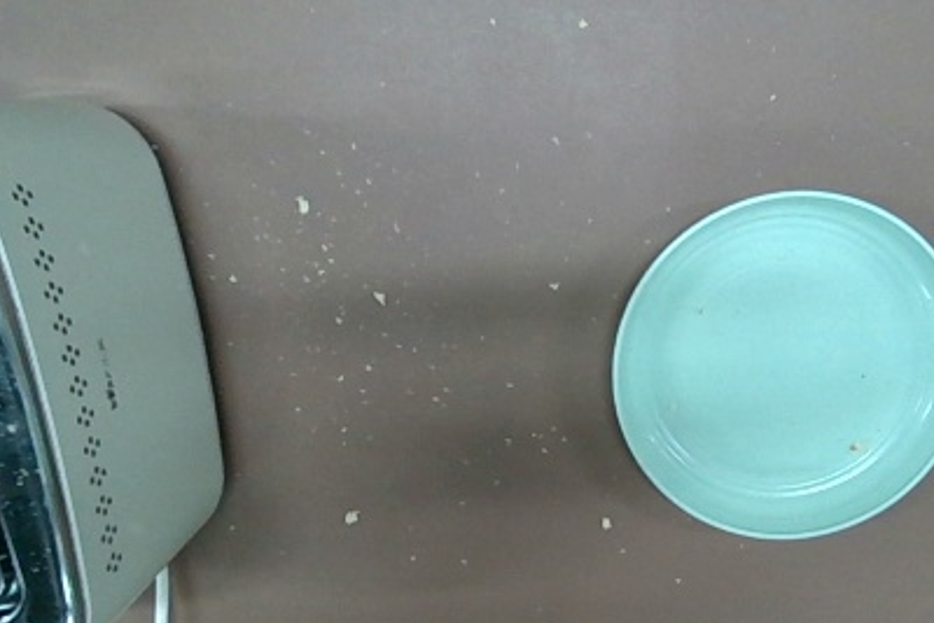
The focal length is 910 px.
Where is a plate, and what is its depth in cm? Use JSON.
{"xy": [790, 358], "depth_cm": 51.5}
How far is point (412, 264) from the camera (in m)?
0.51
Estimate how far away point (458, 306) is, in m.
0.51
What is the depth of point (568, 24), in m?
0.48
